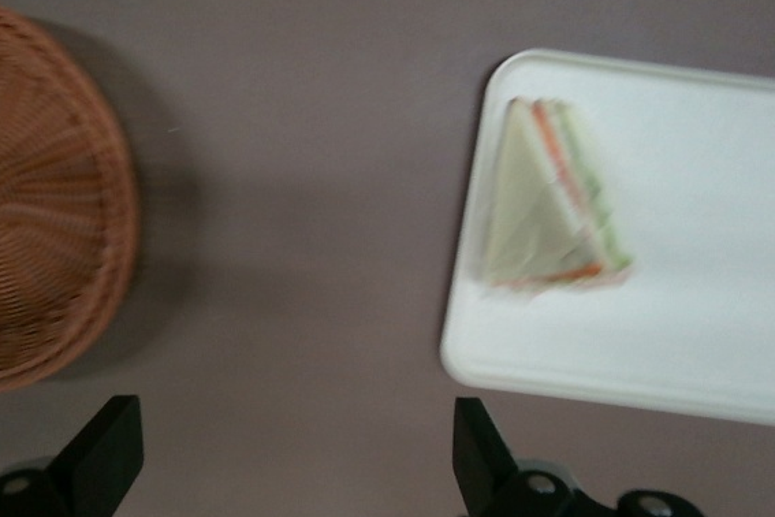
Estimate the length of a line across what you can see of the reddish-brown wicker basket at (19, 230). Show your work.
Real size ~ 26.3 cm
Opposite edges: (19, 17), (19, 386)
Size in the image = 386 - 17 = 369 px
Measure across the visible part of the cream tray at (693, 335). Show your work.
Real size ~ 27.0 cm
Opposite edges: (604, 402), (648, 64)
Size in the image = sqrt((648 - 604)**2 + (402 - 64)**2) = 341 px
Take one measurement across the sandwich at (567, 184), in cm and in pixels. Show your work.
Real size ~ 13.0 cm
Opposite edges: (553, 285), (577, 116)
Size in the image = sqrt((577 - 553)**2 + (285 - 116)**2) = 171 px
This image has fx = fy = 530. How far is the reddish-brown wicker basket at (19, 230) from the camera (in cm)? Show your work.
Depth = focal length * real size / size in the image = 530 * 26.3 / 369 = 37.8 cm
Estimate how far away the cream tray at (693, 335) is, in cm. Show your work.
Depth = focal length * real size / size in the image = 530 * 27.0 / 341 = 42.0 cm
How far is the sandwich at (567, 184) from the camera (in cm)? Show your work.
Depth = focal length * real size / size in the image = 530 * 13.0 / 171 = 40.3 cm
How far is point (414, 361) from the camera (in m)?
0.441
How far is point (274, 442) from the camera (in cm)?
45.9
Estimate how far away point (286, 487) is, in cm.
46.7
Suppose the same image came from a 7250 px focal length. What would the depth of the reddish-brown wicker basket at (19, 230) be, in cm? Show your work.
Depth = focal length * real size / size in the image = 7250 * 26.3 / 369 = 516.7 cm
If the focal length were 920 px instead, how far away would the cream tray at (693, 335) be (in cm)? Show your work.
Depth = focal length * real size / size in the image = 920 * 27.0 / 341 = 72.8 cm
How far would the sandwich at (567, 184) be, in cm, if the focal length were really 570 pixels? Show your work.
Depth = focal length * real size / size in the image = 570 * 13.0 / 171 = 43.3 cm
